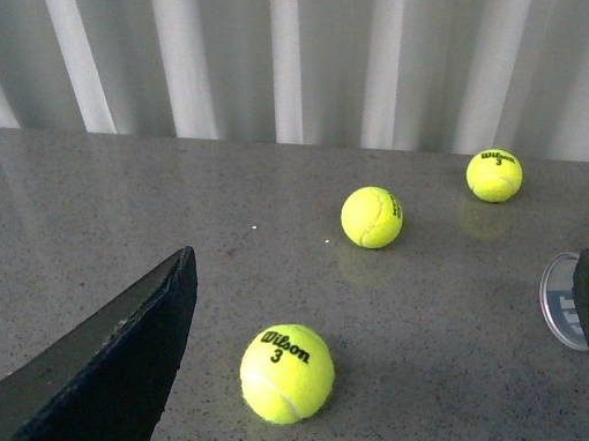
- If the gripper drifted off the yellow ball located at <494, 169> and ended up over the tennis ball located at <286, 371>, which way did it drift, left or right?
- left
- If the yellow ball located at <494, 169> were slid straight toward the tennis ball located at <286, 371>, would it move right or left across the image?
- left
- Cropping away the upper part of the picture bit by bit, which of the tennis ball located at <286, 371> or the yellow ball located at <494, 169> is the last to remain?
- the tennis ball
